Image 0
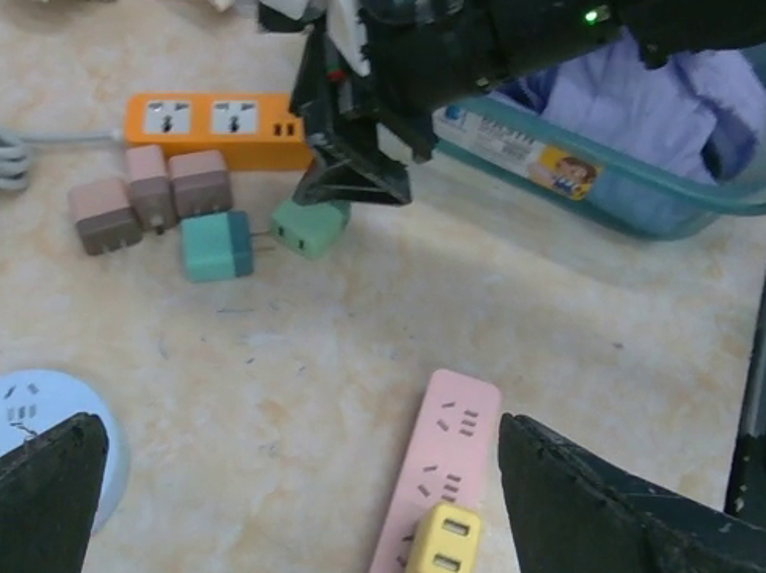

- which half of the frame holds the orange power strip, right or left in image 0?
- left
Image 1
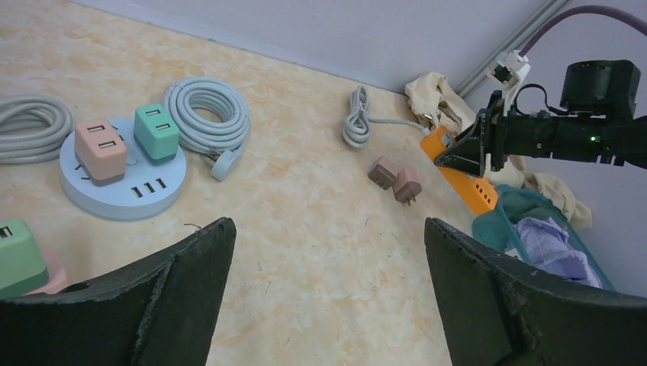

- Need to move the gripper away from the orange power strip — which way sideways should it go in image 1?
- left
